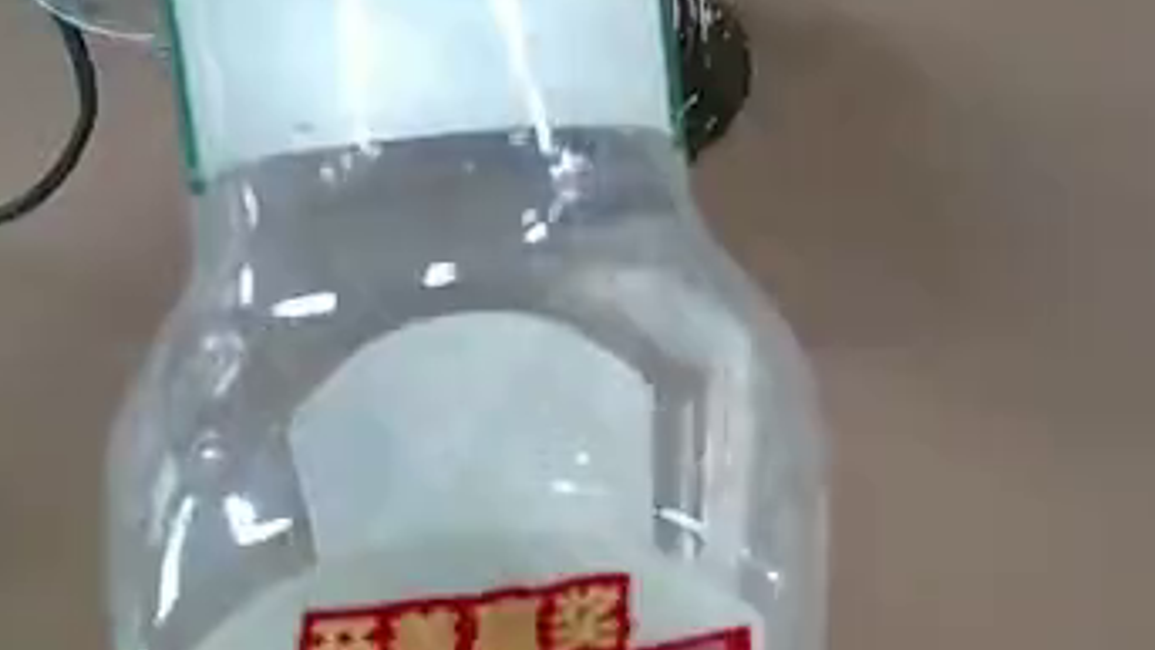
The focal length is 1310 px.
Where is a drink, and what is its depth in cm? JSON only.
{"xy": [449, 368], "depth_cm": 10.3}
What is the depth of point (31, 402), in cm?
75.4
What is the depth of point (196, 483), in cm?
10.3
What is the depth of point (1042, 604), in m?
0.568
